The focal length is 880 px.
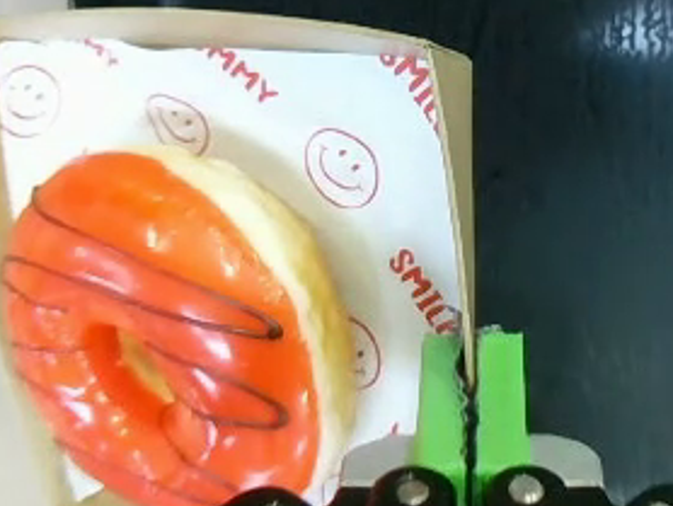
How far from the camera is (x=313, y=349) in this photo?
0.167 m

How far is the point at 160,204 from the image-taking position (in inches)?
6.60

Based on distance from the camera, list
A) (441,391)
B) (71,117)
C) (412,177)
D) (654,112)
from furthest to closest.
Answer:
(654,112), (71,117), (412,177), (441,391)

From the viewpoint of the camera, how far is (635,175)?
0.834ft

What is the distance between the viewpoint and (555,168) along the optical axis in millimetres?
258

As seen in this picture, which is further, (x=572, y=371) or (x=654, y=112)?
(x=572, y=371)

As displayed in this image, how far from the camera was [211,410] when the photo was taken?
0.179 metres

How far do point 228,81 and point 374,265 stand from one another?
45 millimetres

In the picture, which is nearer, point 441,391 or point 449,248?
point 441,391

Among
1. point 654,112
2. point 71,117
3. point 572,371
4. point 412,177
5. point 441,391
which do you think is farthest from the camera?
point 572,371

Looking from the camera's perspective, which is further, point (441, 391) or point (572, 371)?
point (572, 371)

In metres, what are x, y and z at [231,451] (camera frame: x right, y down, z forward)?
(-0.023, 0.042, 0.182)

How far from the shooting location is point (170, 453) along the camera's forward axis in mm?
193

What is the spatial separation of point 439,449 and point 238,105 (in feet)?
0.259

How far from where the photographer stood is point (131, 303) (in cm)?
17.6

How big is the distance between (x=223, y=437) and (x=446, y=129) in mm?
80

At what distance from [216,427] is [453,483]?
75 millimetres

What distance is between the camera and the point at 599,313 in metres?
0.276

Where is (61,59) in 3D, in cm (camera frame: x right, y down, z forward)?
(-6.0, -4.0, 18.1)

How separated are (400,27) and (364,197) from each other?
0.337 feet

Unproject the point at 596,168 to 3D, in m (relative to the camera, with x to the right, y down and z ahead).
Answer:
(0.078, -0.025, 0.256)

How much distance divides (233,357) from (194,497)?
0.141ft

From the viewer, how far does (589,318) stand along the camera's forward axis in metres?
0.277
